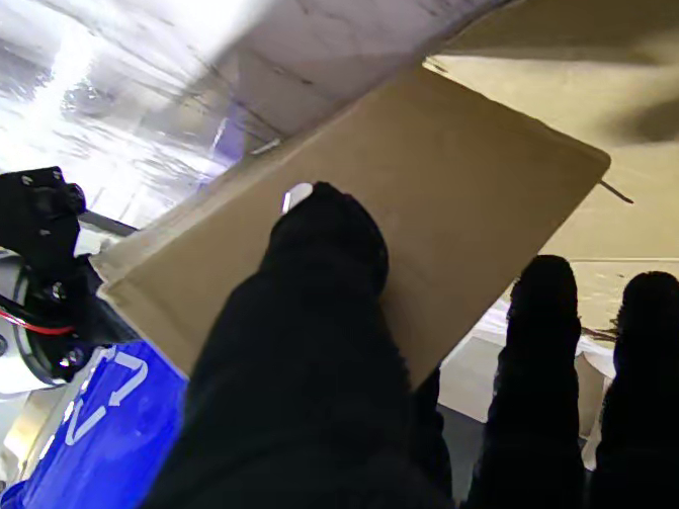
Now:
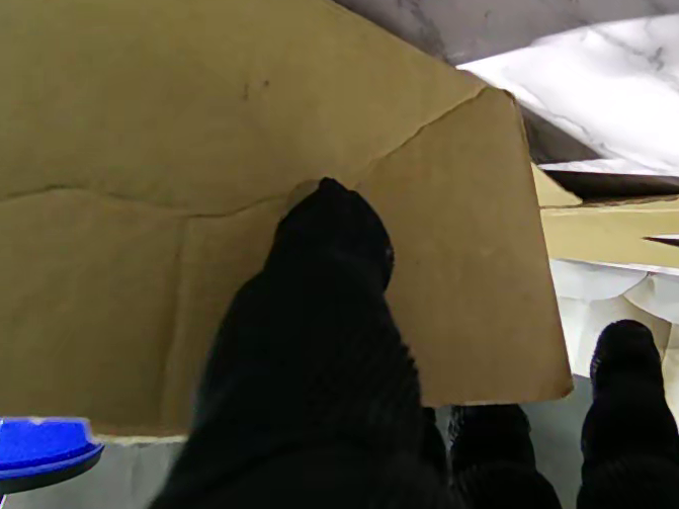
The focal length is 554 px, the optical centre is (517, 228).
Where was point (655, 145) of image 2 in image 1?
out of view
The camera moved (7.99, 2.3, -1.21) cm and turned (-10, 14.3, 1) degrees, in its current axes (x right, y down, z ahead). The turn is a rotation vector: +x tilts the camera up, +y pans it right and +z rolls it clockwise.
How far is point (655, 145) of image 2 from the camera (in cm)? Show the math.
Match in image 1: out of view, so can't triangulate
Depth by eye: about 24.0 cm
